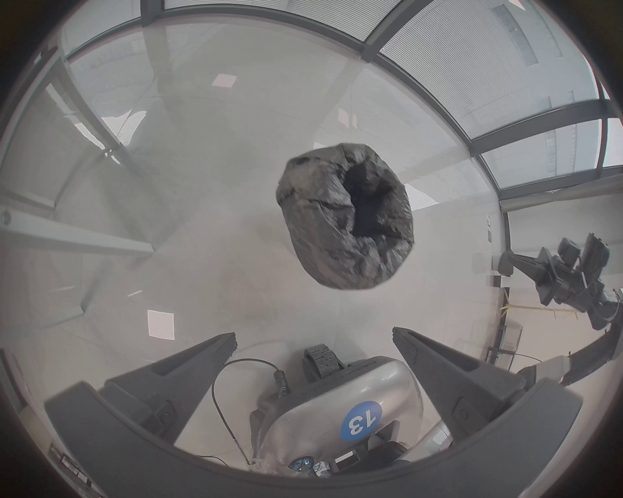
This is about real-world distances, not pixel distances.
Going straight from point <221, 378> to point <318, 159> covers 0.58 meters.
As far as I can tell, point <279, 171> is 0.45 meters from the camera.
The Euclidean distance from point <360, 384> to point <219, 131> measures 0.71 meters.
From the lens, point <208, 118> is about 0.37 meters away.
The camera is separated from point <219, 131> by 0.38 meters.
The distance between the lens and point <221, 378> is 0.36 meters.
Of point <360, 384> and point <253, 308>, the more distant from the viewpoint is point <253, 308>.
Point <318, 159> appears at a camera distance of 0.24 meters.
